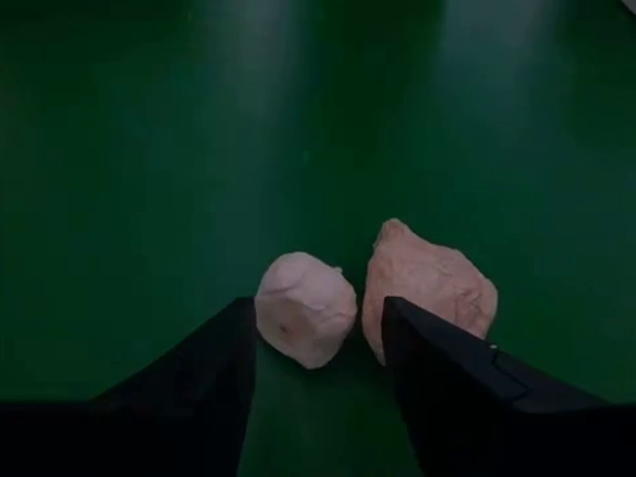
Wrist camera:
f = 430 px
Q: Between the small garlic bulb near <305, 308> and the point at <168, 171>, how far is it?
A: about 11.0 cm
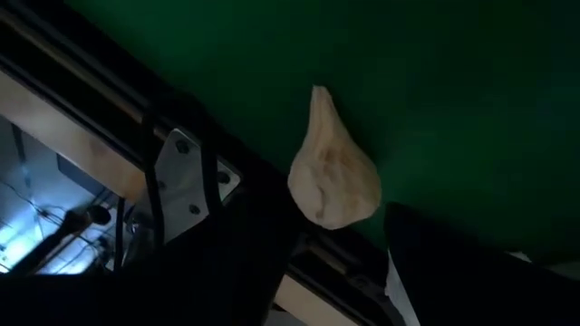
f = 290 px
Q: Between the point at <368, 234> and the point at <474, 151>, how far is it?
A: about 9.5 cm
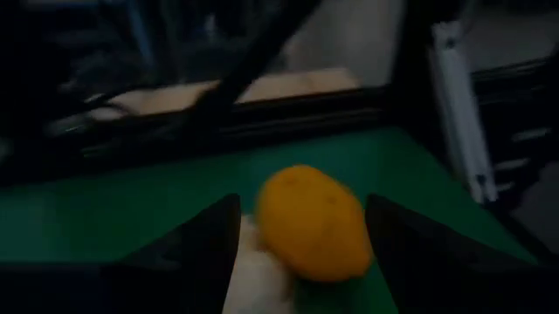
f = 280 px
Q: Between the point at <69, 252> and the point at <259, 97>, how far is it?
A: about 20.2 cm
